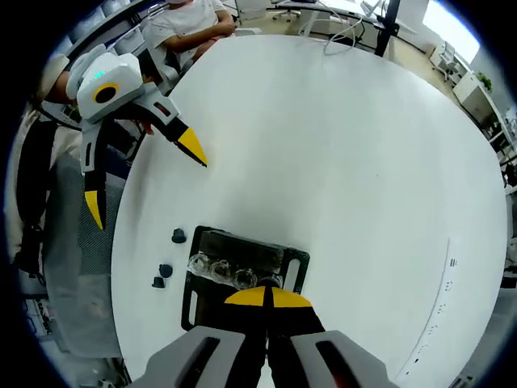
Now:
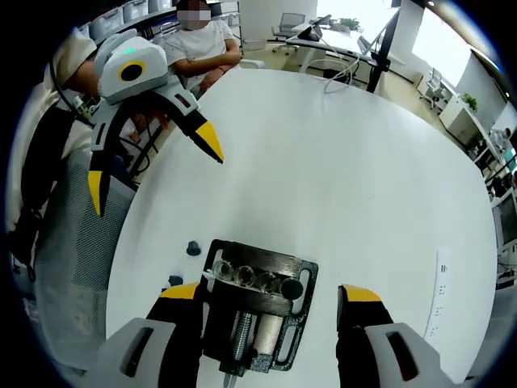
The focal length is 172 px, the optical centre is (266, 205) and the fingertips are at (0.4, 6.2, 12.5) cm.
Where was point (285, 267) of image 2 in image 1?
[266, 261]
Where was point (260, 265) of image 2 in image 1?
[240, 259]
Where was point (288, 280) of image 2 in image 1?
[264, 278]
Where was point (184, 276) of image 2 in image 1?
[173, 265]
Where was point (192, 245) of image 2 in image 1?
[177, 233]
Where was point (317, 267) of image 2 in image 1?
[308, 256]
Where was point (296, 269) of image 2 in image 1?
[278, 263]
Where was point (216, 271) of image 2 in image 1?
[193, 264]
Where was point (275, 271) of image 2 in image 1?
[255, 265]
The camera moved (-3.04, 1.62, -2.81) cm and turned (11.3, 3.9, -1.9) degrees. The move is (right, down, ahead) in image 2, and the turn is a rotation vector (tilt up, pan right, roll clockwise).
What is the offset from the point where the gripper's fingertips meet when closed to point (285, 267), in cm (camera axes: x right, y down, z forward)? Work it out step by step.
Same point in image 1: (266, 261)
Lens distortion: small
Without the rotation = (266, 261) rotated by (-11.3, -3.9, 1.9) degrees = (251, 302)
Shift in y = 302 − 267 = 35 px
Pixels from centre = 302 − 205 = 97 px
Depth = (focal length × move down − pixels from centre × move ahead) ÷ shift = (172 × 1.62 − 97 × (-2.81)) ÷ 35 = (278.64 − (-272.57)) ÷ 35 = 551.21 ÷ 35 = 15.7 cm
Right of the camera ≈ 1.8 cm
Down from the camera ≈ 5.9 cm
From the fingertips = (right, down, depth) − fingertips = (1.8, 5.9, 15.7) − (0.4, 6.2, 12.5) = (1.4, -0.3, 3.2) cm
Between the fingers? no
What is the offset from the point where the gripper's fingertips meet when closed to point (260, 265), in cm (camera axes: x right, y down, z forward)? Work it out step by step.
Same point in image 1: (240, 259)
Lens distortion: small
Without the rotation = (240, 259) rotated by (-11.3, -3.9, 1.9) degrees = (222, 299)
Shift in x = 222 − 260 = -38 px
Pixels from centre = 222 − 266 = -44 px
Depth = (focal length × move right − pixels from centre × move ahead) ÷ shift = (172 × (-3.04) − (-44) × (-2.81)) ÷ (-38) = (-522.88 − 123.64) ÷ (-38) = -646.52 ÷ (-38) = 17.0 cm
Right of the camera ≈ -0.6 cm
Down from the camera ≈ 6.2 cm
From the fingertips = (right, down, depth) − fingertips = (-0.6, 6.2, 17.0) − (0.4, 6.2, 12.5) = (-1.0, 0.0, 4.5) cm
Between the fingers? no
